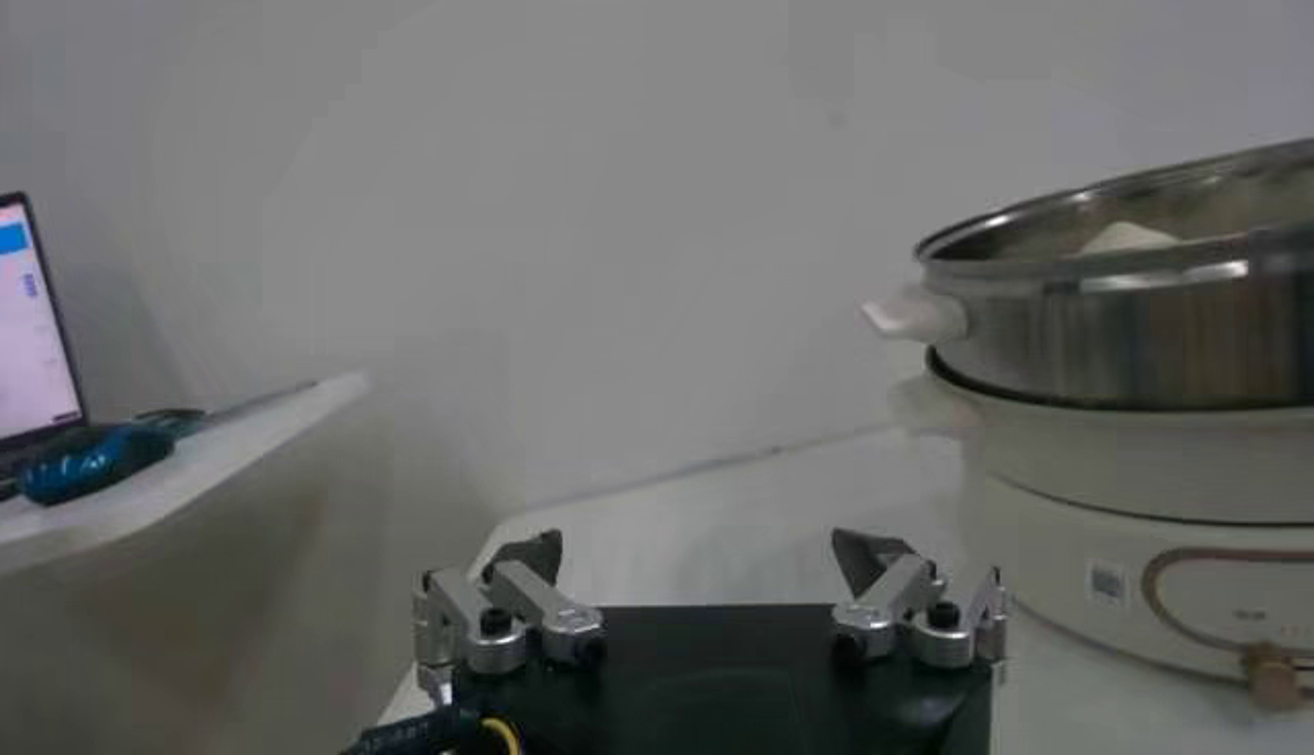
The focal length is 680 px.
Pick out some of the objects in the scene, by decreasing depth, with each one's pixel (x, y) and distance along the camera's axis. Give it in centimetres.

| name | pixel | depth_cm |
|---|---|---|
| laptop | [42, 399] | 62.8 |
| stainless steel steamer pot | [1007, 306] | 32.9 |
| white electric cooker | [1122, 370] | 29.4 |

